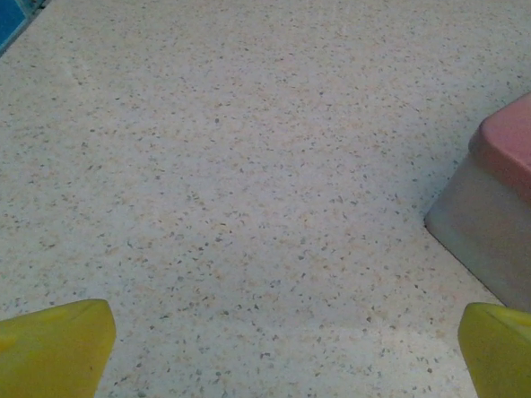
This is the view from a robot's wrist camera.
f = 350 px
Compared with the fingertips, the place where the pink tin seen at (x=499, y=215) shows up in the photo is higher.
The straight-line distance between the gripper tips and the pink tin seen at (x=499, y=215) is 14 centimetres.
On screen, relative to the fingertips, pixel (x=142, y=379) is lower.
